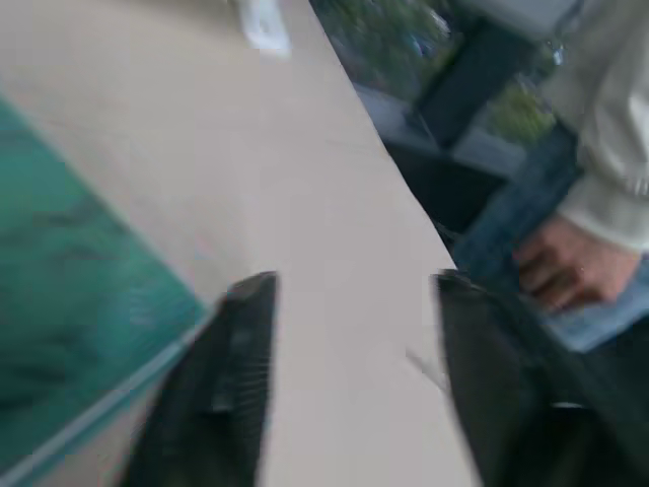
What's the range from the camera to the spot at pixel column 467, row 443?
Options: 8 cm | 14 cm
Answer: 8 cm
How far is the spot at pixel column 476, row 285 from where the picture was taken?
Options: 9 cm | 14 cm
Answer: 9 cm
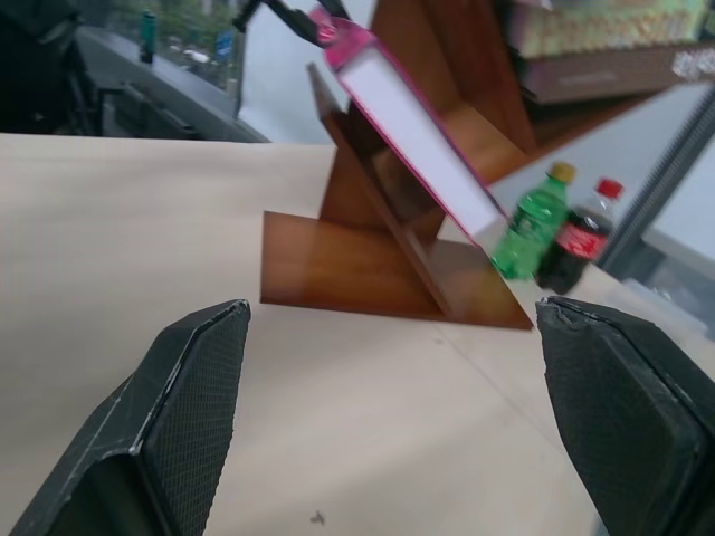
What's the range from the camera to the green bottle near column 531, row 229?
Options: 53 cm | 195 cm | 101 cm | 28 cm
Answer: 53 cm
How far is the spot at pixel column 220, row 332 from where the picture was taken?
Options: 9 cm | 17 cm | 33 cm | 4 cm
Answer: 9 cm
